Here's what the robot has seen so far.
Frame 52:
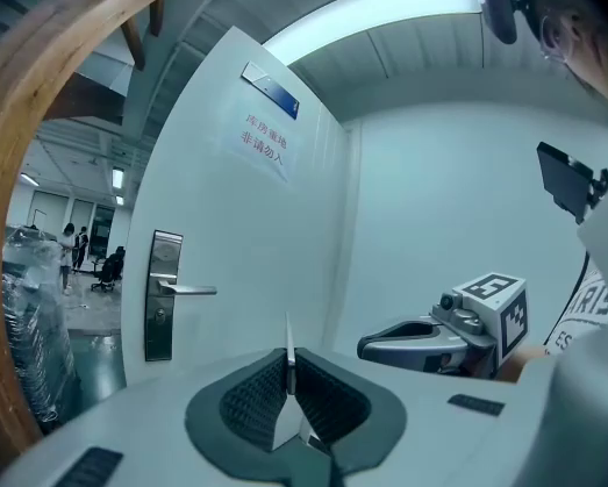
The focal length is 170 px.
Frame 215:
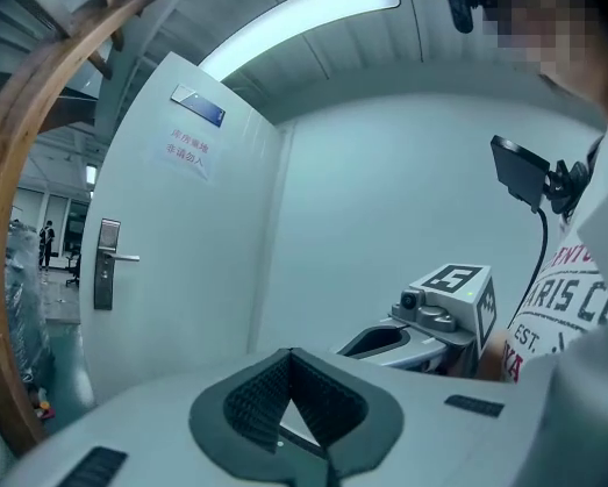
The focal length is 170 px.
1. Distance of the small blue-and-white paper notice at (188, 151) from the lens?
71.1 cm
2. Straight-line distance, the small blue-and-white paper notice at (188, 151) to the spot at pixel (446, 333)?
104.9 cm
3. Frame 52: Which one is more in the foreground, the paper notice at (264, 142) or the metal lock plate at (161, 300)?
the metal lock plate
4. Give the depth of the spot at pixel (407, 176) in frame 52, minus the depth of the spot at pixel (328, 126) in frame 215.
-30.6 cm
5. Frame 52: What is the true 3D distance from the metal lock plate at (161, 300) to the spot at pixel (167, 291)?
2.8 cm
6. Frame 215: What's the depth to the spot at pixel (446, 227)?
61.2 cm
